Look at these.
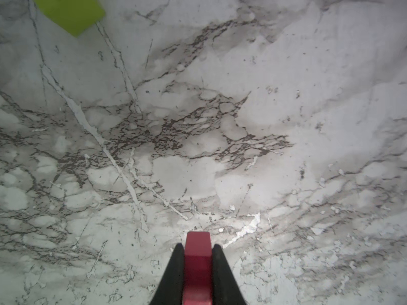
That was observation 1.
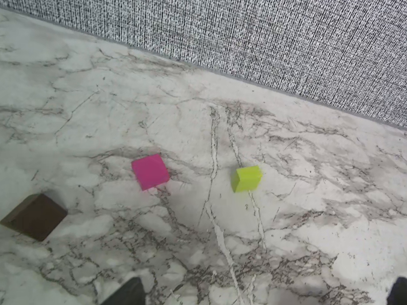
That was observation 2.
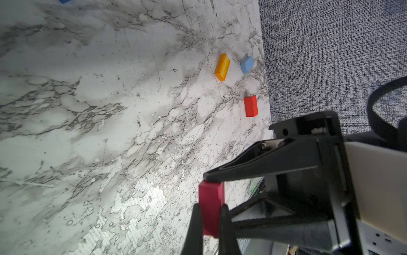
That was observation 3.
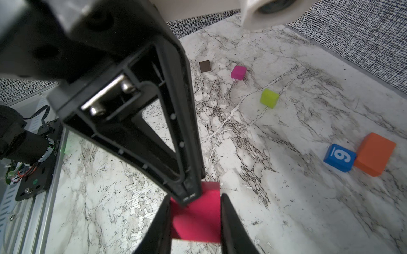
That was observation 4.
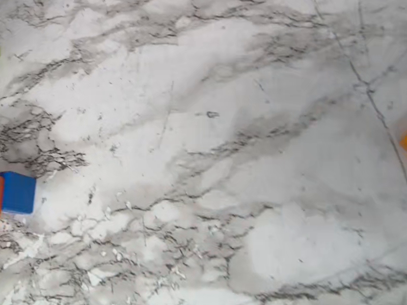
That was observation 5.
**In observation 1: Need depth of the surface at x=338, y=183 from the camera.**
around 6.4 inches

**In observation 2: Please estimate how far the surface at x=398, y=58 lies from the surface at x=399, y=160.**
around 7.2 inches

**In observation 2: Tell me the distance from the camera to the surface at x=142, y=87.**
around 15.6 inches

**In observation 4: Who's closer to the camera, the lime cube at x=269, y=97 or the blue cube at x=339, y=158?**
the blue cube

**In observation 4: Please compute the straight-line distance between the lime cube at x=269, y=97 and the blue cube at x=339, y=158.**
around 5.6 inches

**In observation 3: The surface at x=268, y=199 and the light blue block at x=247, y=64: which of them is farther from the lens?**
the light blue block at x=247, y=64

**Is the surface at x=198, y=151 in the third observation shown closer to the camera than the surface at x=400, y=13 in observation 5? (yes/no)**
no

